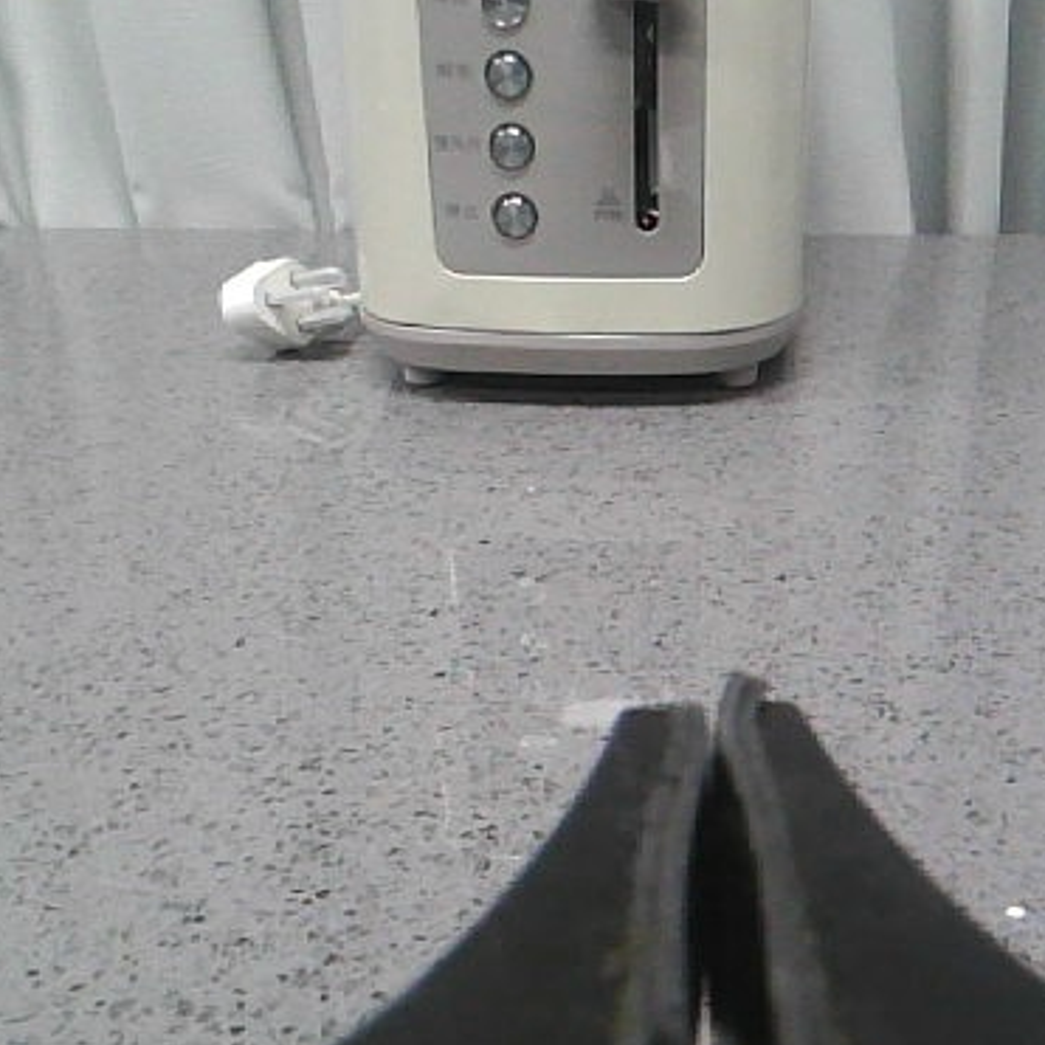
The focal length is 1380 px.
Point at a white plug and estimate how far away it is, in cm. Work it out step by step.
Pixel: (283, 305)
Opposite edges: (290, 257), (290, 347)
Size in pixels = 347 - 257 = 90 px
Real size ≈ 3.3 cm
Depth = focal length * real size / size in pixels = 1380 * 3.3 / 90 = 50.6 cm
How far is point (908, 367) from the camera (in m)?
0.491
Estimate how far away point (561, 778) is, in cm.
26.4
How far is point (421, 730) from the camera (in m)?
0.279
